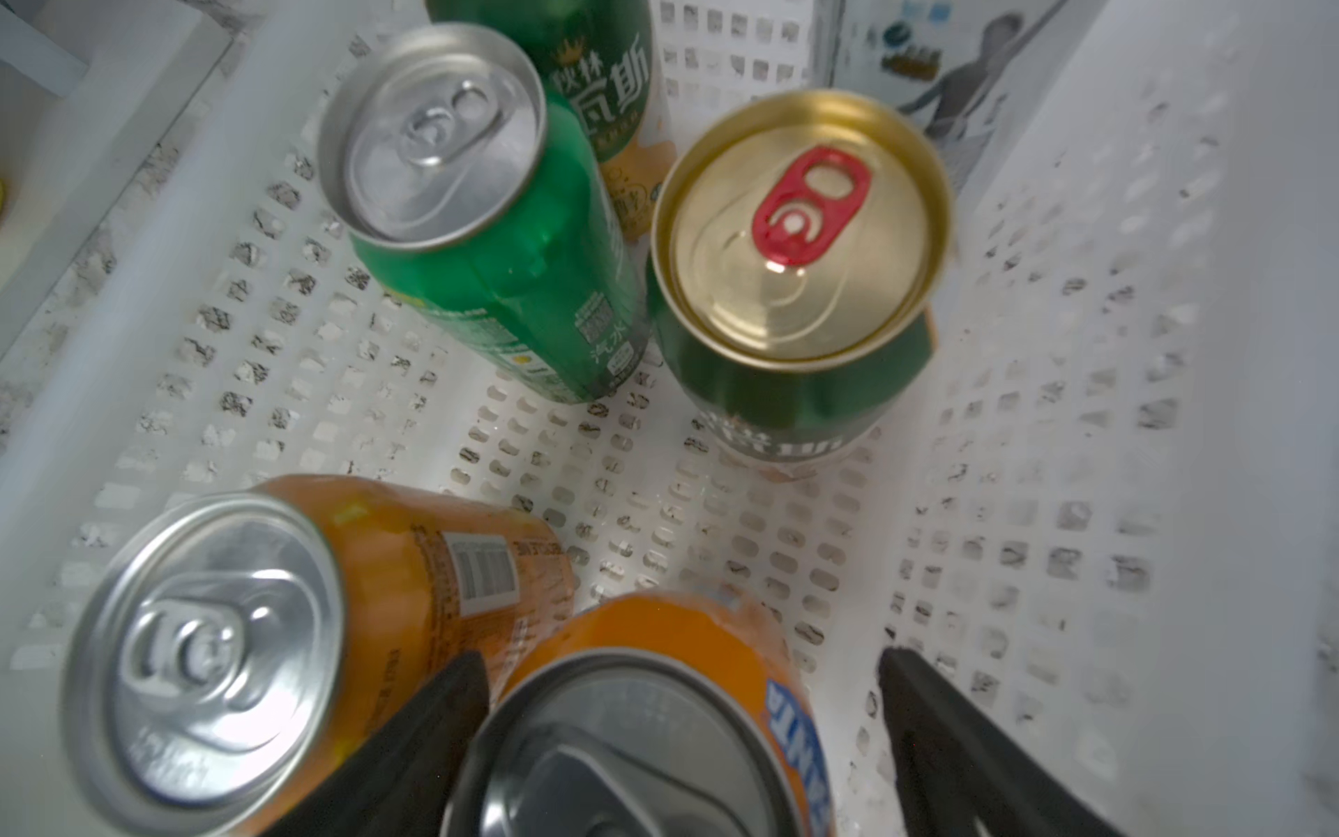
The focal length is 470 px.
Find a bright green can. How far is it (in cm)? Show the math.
Location: (462, 187)
Endpoints: (403, 299), (586, 139)
Span in the image = sqrt((586 - 403)^2 + (299 - 139)^2) = 243 px
Physical span: about 5.6 cm
Depth = focal length * physical span / span in the image = 470 * 5.6 / 243 = 10.8 cm
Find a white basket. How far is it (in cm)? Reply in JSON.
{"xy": [1099, 396], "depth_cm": 11.3}
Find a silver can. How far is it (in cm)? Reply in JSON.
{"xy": [202, 664], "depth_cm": 7.8}
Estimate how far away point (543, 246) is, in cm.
10.8
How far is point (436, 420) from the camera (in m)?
0.213
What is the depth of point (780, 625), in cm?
17.2
